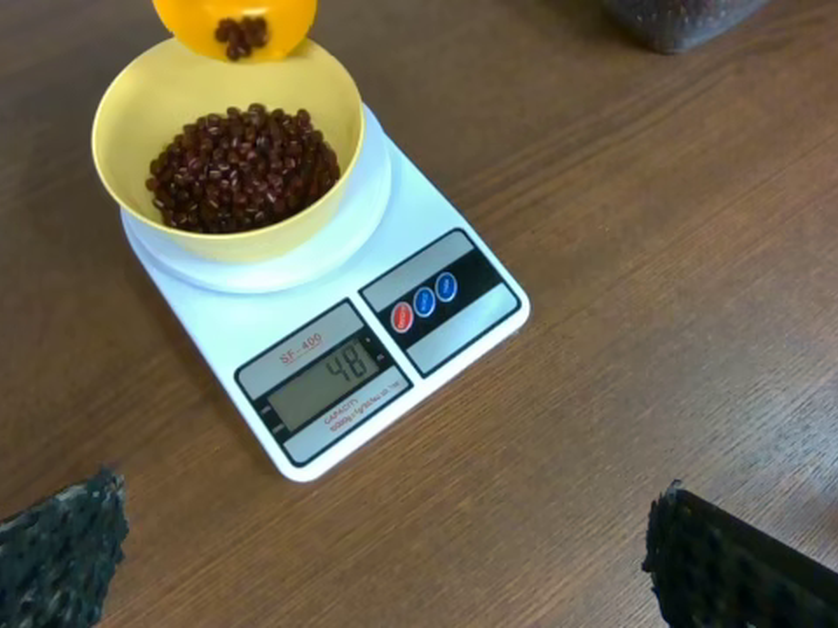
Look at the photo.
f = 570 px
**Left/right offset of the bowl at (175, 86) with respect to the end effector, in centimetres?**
10.9 cm left

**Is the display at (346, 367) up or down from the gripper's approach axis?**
down

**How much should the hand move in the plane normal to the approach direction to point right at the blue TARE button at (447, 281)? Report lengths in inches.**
1.1 in right, then 1.7 in down

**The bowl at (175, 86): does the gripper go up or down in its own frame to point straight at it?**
up

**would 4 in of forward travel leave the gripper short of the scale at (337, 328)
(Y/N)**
Y

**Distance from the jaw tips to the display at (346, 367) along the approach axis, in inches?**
6.6 in

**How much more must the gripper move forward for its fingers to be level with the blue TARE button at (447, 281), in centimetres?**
20.4 cm

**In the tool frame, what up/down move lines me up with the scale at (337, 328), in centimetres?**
5.8 cm down

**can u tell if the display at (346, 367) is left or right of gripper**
left

